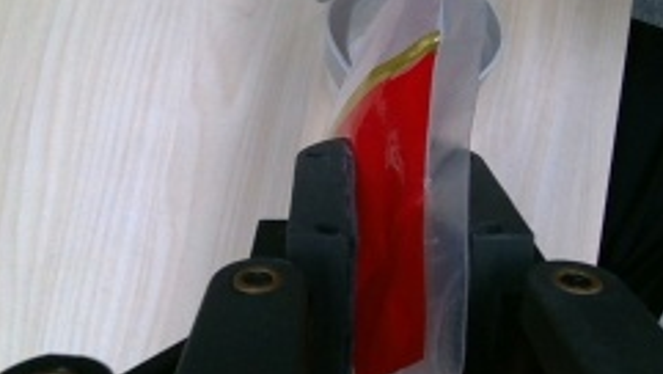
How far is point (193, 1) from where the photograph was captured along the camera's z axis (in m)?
0.39

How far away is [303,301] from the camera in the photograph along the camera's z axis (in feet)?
0.24

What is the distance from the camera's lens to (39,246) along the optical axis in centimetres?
37.0

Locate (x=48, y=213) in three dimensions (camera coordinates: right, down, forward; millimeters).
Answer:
(-175, 16, 373)

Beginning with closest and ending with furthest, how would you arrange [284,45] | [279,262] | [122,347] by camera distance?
[279,262] < [122,347] < [284,45]

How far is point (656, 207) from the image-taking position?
0.43 m

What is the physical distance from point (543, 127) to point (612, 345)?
1.080 feet

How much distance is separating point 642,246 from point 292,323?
0.43 metres

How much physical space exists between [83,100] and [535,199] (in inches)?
11.42

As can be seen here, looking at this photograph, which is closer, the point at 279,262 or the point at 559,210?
the point at 279,262

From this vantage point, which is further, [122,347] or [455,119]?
[122,347]

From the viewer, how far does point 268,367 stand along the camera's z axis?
6.3 cm

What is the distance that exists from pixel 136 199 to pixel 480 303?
0.32 metres

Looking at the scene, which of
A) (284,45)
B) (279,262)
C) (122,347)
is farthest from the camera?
(284,45)

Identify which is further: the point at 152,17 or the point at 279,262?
the point at 152,17

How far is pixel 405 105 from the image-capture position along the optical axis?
3.72 inches

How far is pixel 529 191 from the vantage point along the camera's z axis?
36.6 cm

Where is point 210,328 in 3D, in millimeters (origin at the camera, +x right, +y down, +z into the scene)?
(-14, 16, 69)

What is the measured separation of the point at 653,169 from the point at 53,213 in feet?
1.37

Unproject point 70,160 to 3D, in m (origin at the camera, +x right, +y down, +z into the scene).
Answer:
(-0.163, -0.016, 0.377)

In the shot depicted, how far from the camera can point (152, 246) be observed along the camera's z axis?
0.37 m

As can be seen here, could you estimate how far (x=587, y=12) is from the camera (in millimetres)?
382
